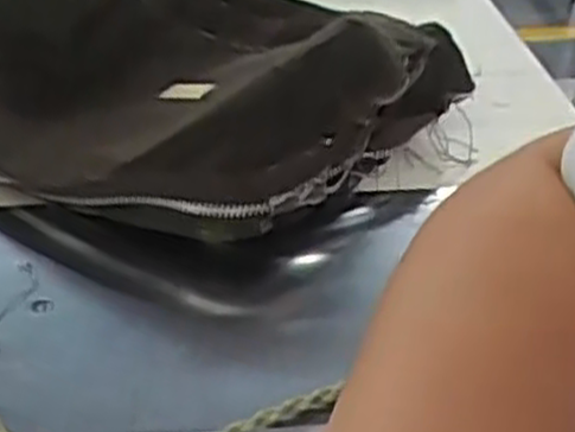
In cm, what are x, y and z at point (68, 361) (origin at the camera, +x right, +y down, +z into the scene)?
(-8.6, 5.7, 35.9)

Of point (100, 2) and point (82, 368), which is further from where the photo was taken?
point (100, 2)

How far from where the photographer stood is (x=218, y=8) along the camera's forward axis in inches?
21.84

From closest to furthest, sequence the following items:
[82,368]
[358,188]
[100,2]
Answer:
1. [82,368]
2. [358,188]
3. [100,2]

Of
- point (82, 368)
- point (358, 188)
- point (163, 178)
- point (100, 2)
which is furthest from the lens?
point (100, 2)

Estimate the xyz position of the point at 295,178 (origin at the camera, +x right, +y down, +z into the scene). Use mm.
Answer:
(3, -16, 397)

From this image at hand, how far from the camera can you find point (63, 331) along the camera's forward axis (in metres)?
0.368

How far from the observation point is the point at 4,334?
0.362 m

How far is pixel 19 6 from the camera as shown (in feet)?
1.673

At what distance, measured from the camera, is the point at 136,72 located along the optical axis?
21.91 inches

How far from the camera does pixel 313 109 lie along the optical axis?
40.1cm

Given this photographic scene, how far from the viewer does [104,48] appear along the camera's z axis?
0.545 metres

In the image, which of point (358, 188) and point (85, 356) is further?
point (358, 188)

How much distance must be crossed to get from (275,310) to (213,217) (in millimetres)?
57

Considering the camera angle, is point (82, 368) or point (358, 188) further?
point (358, 188)

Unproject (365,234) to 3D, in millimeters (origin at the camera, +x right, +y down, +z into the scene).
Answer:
(36, 9, 445)

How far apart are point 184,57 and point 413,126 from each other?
16.1 cm

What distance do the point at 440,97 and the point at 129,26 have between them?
19.0 centimetres

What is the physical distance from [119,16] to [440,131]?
19.9cm

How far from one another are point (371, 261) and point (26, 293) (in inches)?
6.22

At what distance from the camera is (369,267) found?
435mm

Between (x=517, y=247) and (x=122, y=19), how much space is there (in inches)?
12.63

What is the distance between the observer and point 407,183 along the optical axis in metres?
0.464
